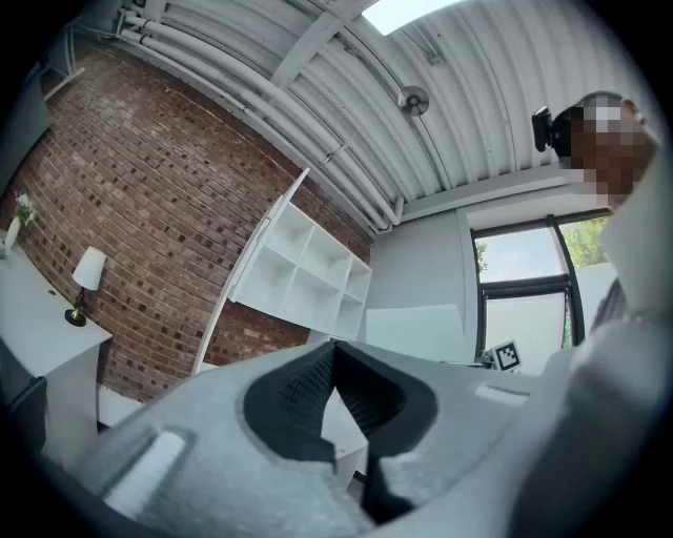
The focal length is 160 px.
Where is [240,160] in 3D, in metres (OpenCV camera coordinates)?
(-0.734, -0.818, 0.972)

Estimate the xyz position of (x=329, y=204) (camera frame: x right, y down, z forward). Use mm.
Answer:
(-68, -649, 1580)

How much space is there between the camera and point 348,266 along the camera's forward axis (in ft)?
4.053

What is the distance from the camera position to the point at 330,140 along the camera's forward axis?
1031 millimetres

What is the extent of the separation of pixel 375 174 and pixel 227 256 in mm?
1610

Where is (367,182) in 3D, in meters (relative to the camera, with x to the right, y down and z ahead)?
(0.276, -0.747, 1.290)

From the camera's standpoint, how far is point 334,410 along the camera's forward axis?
2.941 ft

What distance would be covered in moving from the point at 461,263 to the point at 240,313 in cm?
178.2

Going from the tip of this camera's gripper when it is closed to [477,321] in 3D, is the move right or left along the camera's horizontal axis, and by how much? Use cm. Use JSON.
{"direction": "right", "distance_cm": 108.8}

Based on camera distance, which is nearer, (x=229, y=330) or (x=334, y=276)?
(x=229, y=330)

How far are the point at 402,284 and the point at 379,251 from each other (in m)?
0.564

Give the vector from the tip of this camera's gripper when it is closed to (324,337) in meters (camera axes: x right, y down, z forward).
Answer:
(-0.091, 0.448, 0.948)

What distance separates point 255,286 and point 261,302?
11.3 cm

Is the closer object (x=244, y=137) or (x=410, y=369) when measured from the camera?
(x=410, y=369)

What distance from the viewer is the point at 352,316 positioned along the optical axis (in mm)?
1308

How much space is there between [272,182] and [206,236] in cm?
67.6

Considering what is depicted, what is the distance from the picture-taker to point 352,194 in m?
1.448

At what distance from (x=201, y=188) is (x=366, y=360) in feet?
4.214

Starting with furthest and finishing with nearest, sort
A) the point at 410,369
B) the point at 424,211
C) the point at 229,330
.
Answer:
the point at 424,211 → the point at 229,330 → the point at 410,369

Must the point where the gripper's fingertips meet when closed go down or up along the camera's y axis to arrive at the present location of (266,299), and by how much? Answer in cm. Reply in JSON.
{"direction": "down", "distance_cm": 17.1}

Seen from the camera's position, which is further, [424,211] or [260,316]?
[424,211]

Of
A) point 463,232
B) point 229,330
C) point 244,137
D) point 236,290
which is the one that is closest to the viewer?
point 236,290

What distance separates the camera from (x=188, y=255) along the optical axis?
75.0cm

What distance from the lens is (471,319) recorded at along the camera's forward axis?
948 mm

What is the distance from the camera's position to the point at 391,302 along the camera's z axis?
59.15 inches

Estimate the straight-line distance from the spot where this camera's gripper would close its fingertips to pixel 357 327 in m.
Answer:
1.222

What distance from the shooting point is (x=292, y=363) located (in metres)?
0.074
